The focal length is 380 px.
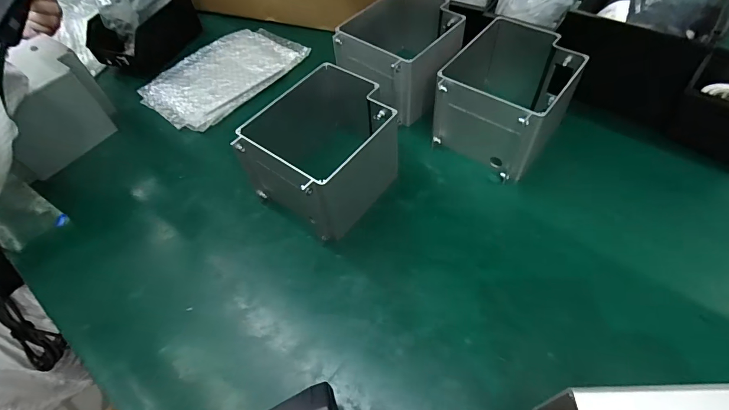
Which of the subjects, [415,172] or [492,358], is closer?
[492,358]

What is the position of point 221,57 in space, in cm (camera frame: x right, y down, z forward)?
(-24.5, -25.3, 64.8)

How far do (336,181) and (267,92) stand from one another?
302 millimetres

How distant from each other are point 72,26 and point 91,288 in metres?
0.602

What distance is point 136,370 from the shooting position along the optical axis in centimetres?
35.7

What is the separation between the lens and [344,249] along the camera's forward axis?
0.433 metres

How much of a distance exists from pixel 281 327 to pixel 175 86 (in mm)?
445

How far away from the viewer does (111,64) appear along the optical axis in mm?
651

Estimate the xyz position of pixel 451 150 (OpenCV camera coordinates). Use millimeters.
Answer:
(113, -71, 497)

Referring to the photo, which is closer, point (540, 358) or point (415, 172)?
point (540, 358)

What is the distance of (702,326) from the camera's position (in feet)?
1.155

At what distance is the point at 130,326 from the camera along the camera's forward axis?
1.263 ft

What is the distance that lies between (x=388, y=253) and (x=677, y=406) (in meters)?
0.264

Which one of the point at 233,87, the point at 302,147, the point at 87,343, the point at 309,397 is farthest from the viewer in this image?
the point at 233,87

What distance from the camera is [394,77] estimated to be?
497 millimetres

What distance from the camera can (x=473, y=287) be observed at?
39.0cm

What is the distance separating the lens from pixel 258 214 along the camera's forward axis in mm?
473

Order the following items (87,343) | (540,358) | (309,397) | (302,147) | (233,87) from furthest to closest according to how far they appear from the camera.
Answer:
(233,87)
(302,147)
(87,343)
(540,358)
(309,397)

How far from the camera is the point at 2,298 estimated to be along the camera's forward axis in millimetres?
510

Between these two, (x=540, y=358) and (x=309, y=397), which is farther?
(x=540, y=358)

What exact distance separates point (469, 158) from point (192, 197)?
1.215ft

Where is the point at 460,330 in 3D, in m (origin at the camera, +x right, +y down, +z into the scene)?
(0.093, 0.121, 0.366)

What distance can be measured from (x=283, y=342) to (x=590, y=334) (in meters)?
0.289
